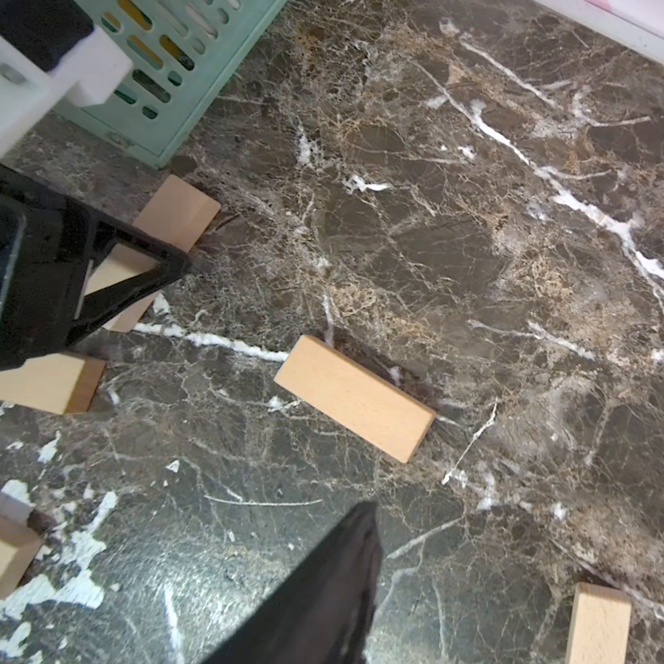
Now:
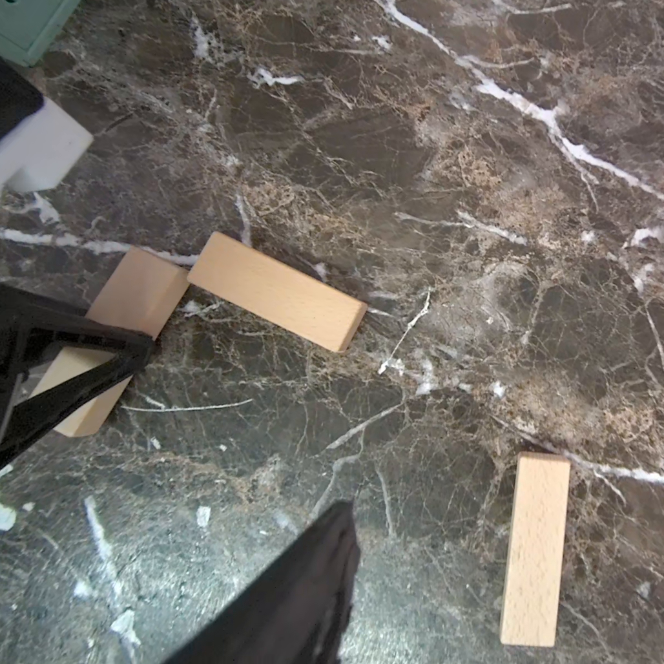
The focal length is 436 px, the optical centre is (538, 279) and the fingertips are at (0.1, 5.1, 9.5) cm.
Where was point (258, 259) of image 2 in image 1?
[339, 365]
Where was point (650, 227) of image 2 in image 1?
out of view
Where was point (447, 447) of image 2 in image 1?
[504, 569]
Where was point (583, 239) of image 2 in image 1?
[653, 358]
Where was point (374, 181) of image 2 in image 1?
[450, 288]
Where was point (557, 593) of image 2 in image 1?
out of view
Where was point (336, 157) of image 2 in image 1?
[417, 263]
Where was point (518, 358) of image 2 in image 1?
[581, 479]
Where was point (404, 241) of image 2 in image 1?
[475, 349]
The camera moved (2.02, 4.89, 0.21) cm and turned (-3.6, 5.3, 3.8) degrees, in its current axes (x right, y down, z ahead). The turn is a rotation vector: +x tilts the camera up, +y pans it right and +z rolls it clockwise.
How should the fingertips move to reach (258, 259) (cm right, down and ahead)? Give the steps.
In image 1: (339, 365)
Lens distortion: small, but non-square pixels can throw off triangulation
Estimated depth ~ 24.1 cm
Right of the camera ~ -15.6 cm
Down from the camera ~ -1.0 cm
From the fingertips = (right, down, depth) - fingertips = (-15.6, -1.0, 24.1) - (0.1, 5.1, 9.5) = (-15.7, -6.1, 14.6) cm
Between the fingers? no
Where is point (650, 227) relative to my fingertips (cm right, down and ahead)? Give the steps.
In image 1: out of view, so can't triangulate
Estimated depth ~ 29.0 cm
Right of the camera ~ 7.5 cm
Down from the camera ~ -3.2 cm
From the fingertips = (right, down, depth) - fingertips = (7.5, -3.2, 29.0) - (0.1, 5.1, 9.5) = (7.4, -8.3, 19.5) cm
Between the fingers? no
